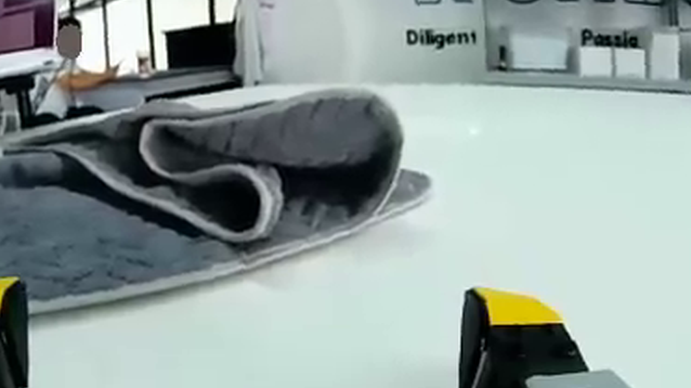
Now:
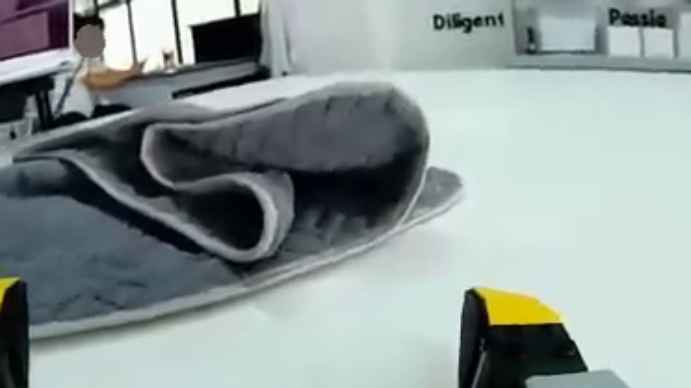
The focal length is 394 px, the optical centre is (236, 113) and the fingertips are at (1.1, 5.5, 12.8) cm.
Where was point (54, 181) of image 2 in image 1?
[51, 172]
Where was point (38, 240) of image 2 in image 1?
[40, 226]
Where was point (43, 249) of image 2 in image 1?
[47, 234]
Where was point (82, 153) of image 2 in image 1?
[78, 146]
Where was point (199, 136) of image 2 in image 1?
[195, 132]
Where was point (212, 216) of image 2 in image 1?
[210, 203]
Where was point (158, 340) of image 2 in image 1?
[161, 315]
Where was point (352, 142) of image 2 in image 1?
[335, 141]
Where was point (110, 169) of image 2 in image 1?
[107, 162]
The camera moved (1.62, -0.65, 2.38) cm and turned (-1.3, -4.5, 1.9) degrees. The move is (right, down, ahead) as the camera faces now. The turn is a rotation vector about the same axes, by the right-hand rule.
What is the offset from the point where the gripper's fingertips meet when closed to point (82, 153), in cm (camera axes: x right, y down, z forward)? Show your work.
In image 1: (78, 146)
Lens distortion: small
With the camera's turn undone = (78, 146) rotated by (1.3, 4.5, -1.9) degrees = (114, 141)
Disparity in x = 114 − 82 = 32 px
Pixels from centre = 114 − 236 = -122 px
Depth = (focal length × move right − pixels from centre × move ahead) ÷ disparity = (394 × 1.62 − (-122) × 2.38) ÷ 32 = (638.28 − (-290.36)) ÷ 32 = 928.64 ÷ 32 = 29.0 cm
Right of the camera ≈ -12.0 cm
Down from the camera ≈ 3.1 cm
From the fingertips = (right, down, depth) − fingertips = (-12.0, 3.1, 29.0) − (1.1, 5.5, 12.8) = (-13.1, -2.4, 16.2) cm
Would the fingertips close on that exact spot? no
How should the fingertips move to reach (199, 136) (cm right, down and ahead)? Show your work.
In image 1: (195, 132)
Lens distortion: small
With the camera's turn undone = (195, 132) rotated by (1.3, 4.5, -1.9) degrees = (227, 124)
Disparity in x = 227 − 199 = 28 px
Pixels from centre = 227 − 236 = -9 px
Depth = (focal length × move right − pixels from centre × move ahead) ÷ disparity = (394 × 1.62 − (-9) × 2.38) ÷ 28 = (638.28 − (-21.42)) ÷ 28 = 659.7 ÷ 28 = 23.6 cm
Right of the camera = (x − centre x) × depth ÷ focal length = (199 − 236) × 23.6 ÷ 394 = -2.2 cm
Down from the camera = (y − centre y) × depth ÷ focal length = (136 − 113) × 23.6 ÷ 394 = 1.4 cm
From the fingertips = (right, down, depth) − fingertips = (-2.2, 1.4, 23.6) − (1.1, 5.5, 12.8) = (-3.3, -4.1, 10.8) cm
Would the fingertips close on that exact spot? no
